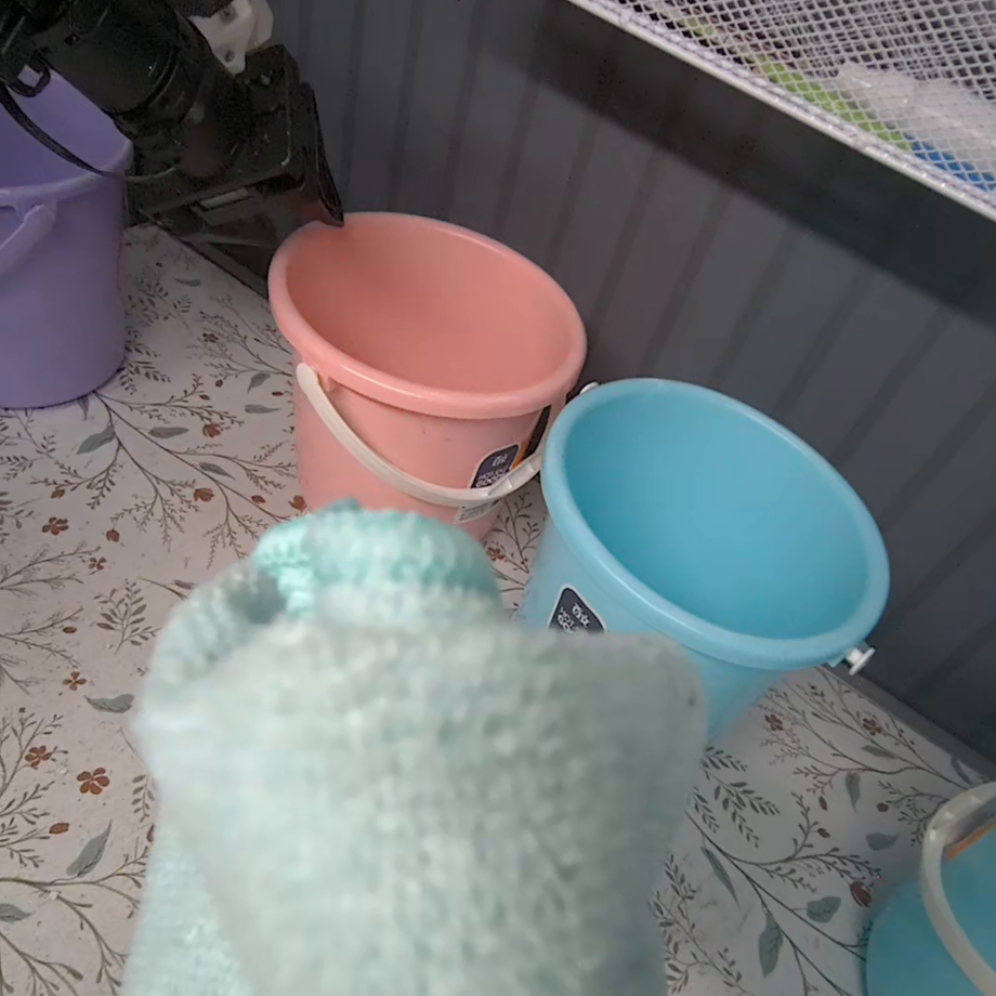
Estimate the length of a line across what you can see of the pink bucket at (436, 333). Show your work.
True size ≈ 17.0 cm
Edges: (293, 347), (564, 398)
Size in the image = sqrt((564 - 293)^2 + (398 - 347)^2) = 276 px
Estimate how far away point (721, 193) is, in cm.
52.9
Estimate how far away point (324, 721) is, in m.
0.055
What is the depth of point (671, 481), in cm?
53.0
